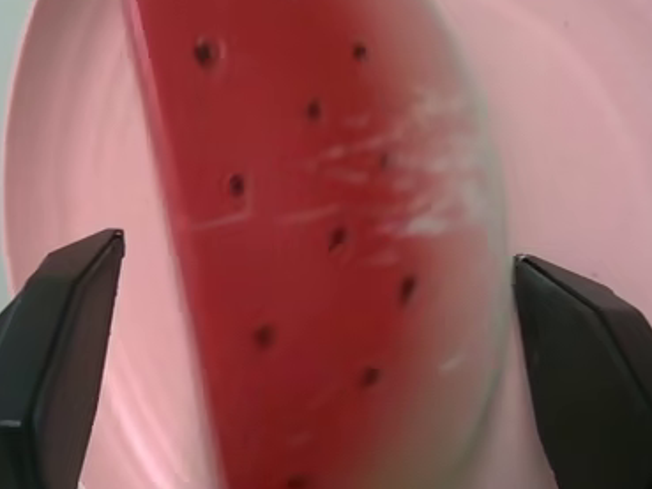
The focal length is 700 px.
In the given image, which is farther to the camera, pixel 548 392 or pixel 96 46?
pixel 96 46

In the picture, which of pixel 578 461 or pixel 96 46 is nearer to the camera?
pixel 578 461

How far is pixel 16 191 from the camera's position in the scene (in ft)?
0.601

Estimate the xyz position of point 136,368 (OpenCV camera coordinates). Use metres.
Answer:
(-0.051, 0.033, 0.185)

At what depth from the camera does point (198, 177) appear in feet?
0.284

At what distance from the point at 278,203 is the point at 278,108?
0.49 inches

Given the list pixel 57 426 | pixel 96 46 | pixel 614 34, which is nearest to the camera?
pixel 57 426

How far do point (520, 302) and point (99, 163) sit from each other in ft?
0.372

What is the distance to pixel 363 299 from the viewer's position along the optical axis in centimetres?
9.6

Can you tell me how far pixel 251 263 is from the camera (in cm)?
8.9

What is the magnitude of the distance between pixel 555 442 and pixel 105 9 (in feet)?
0.463

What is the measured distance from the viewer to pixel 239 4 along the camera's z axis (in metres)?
0.089

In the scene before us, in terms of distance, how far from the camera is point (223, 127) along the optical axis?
88mm

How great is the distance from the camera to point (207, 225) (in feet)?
0.285

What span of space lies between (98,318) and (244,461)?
35 millimetres

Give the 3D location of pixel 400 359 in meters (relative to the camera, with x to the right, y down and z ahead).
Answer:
(0.010, 0.016, 0.101)

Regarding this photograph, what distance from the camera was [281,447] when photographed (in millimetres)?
93

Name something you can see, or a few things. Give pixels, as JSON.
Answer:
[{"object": "watermelon wedge", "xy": [297, 210]}]
